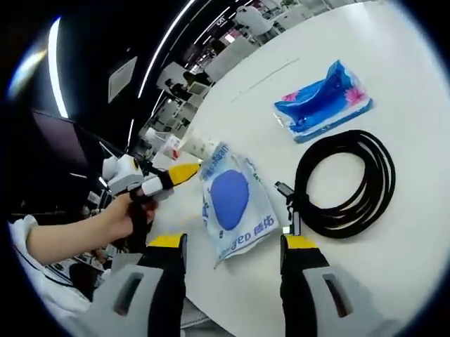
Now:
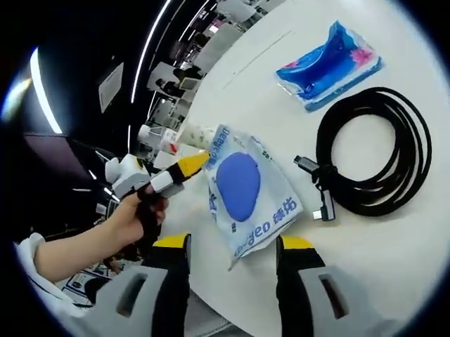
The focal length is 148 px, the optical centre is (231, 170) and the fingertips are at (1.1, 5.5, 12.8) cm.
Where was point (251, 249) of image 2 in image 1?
[233, 253]
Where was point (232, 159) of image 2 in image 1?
[227, 174]
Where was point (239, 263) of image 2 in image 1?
[222, 264]
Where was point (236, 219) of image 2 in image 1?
[224, 227]
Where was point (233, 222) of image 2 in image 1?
[221, 230]
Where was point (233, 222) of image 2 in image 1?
[221, 229]
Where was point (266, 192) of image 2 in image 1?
[252, 207]
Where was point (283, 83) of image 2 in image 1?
[279, 115]
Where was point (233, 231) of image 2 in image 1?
[220, 237]
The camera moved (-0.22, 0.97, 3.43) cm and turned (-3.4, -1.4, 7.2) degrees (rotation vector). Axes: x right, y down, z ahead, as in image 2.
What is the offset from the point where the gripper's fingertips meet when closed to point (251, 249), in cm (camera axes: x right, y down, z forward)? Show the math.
Match in image 1: (233, 253)
Lens distortion: too large to triangulate
Depth ≈ 12.8 cm
Right of the camera ≈ 1.9 cm
Down from the camera ≈ 7.6 cm
From the fingertips = (right, down, depth) − fingertips = (1.9, 7.6, 12.8) − (1.1, 5.5, 12.8) = (0.8, 2.1, 0.0) cm
Is that point where the fingertips would close? no
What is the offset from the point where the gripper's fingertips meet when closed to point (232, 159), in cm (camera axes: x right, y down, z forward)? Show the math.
Match in image 1: (227, 174)
Lens distortion: small
With the camera's turn undone = (227, 174) rotated by (3.4, 1.4, -7.2) degrees = (231, 165)
Disparity in y = 165 − 159 = 6 px, too small to triangulate
Depth ≈ 22.6 cm
Right of the camera = (x − centre x) × depth / focal length = (232 − 231) × 22.6 / 148 = 0.2 cm
Down from the camera = (y − centre y) × depth / focal length = (159 − 170) × 22.6 / 148 = -1.7 cm
From the fingertips = (right, down, depth) − fingertips = (0.2, -1.7, 22.6) − (1.1, 5.5, 12.8) = (-0.9, -7.2, 9.8) cm
Is that point where the fingertips would close? no
